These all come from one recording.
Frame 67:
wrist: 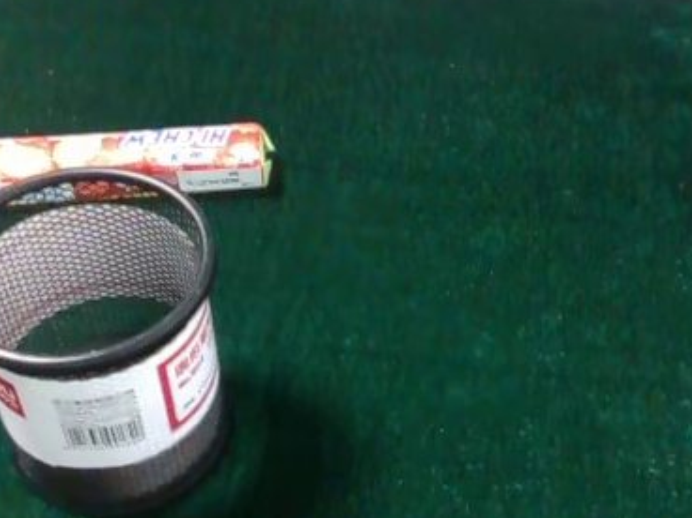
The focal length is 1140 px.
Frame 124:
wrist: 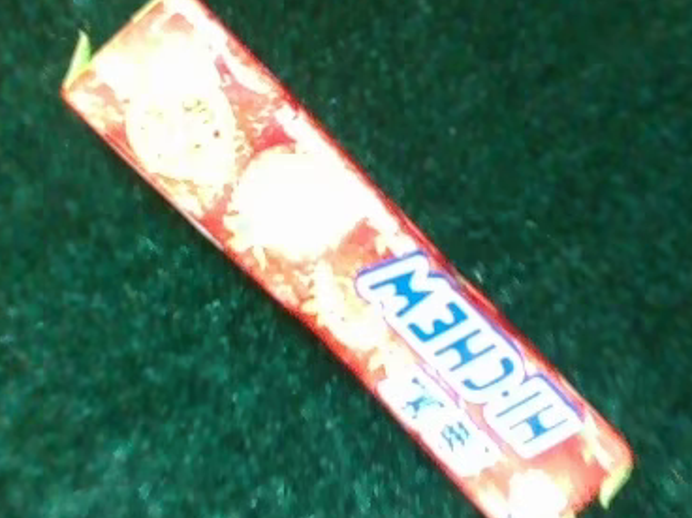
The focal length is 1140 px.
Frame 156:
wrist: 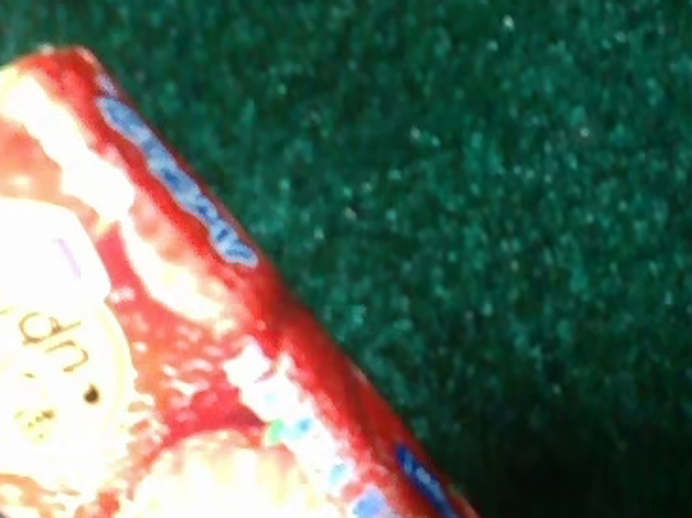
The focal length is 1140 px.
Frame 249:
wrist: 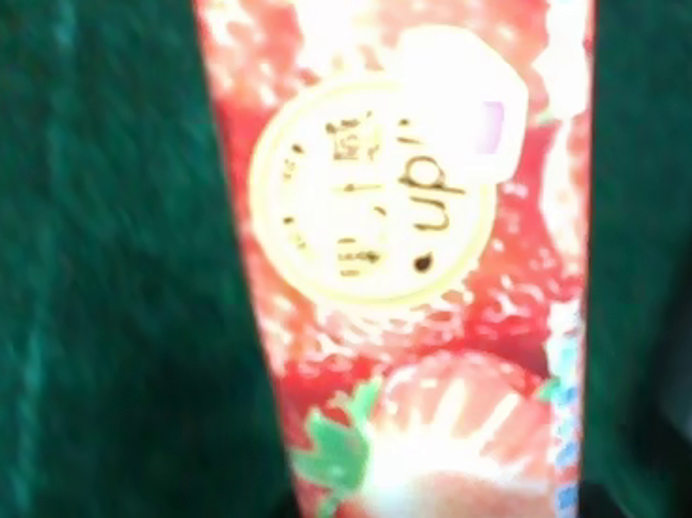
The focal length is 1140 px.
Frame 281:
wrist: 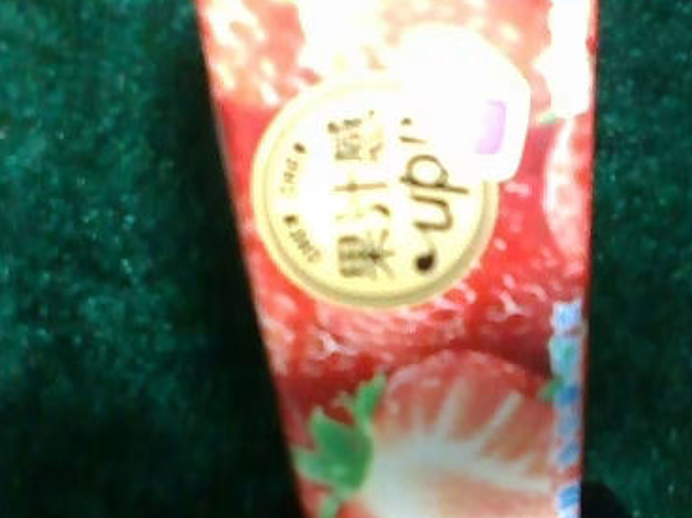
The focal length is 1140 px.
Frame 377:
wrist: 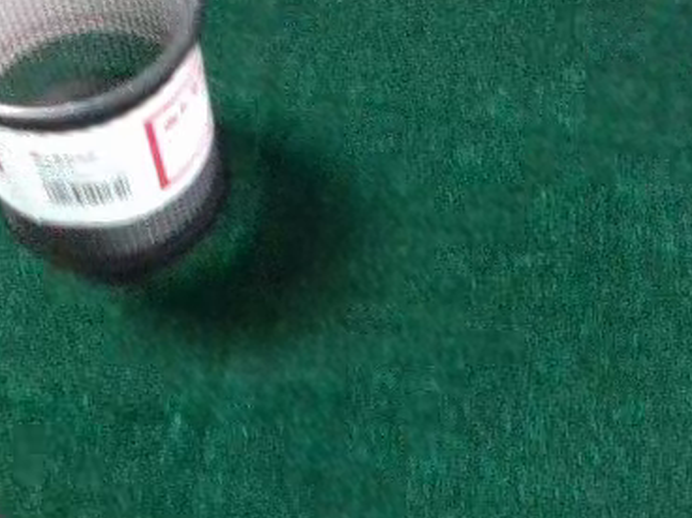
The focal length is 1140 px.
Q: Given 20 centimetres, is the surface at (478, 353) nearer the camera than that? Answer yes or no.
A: no
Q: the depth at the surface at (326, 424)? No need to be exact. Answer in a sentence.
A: Looking through the camera, the surface at (326, 424) is about 38 centimetres away.
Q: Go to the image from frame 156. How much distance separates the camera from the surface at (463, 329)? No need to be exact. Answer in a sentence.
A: The estimated depth of the surface at (463, 329) from the camera is 11 centimetres.
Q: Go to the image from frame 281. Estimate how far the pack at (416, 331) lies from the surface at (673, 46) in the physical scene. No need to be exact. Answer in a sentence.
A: The pack at (416, 331) lies at a distance from the surface at (673, 46) of about 6 centimetres.
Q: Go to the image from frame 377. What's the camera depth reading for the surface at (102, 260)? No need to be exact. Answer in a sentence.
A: Along the camera's viewing axis, the surface at (102, 260) is 40 centimetres out.
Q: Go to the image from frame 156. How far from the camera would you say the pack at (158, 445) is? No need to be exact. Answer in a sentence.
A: The range from the camera to the pack at (158, 445) is 10 centimetres.
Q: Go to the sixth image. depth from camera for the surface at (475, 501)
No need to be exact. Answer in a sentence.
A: The surface at (475, 501) appears at a camera distance of 37 centimetres.
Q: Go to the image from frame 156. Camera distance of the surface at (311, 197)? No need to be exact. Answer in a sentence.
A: From where the picture was taken, the surface at (311, 197) is about 11 centimetres away.
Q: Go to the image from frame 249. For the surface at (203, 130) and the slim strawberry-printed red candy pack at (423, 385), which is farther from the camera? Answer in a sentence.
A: Of the surface at (203, 130) and the slim strawberry-printed red candy pack at (423, 385), the one with the larger depth is the surface at (203, 130).
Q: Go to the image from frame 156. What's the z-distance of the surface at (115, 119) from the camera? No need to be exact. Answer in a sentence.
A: Relative to the camera, the surface at (115, 119) sits at a depth of 9 centimetres.
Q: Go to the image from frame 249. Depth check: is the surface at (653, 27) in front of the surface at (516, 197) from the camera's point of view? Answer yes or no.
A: no
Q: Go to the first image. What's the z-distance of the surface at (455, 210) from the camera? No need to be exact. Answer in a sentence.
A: The estimated depth of the surface at (455, 210) from the camera is 53 centimetres.
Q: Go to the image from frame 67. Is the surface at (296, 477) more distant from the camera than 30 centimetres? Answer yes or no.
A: yes
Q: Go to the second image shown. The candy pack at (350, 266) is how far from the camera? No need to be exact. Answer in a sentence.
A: By my estimate, the candy pack at (350, 266) is 21 centimetres from the camera.
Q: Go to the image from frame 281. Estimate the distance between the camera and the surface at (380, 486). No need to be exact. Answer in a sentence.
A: The surface at (380, 486) appears at a camera distance of 9 centimetres.
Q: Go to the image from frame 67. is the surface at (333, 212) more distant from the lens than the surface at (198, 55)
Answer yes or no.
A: no
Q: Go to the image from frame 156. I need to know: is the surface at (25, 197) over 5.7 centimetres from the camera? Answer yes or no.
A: yes
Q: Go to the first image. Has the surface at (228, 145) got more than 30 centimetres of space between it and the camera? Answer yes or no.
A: yes
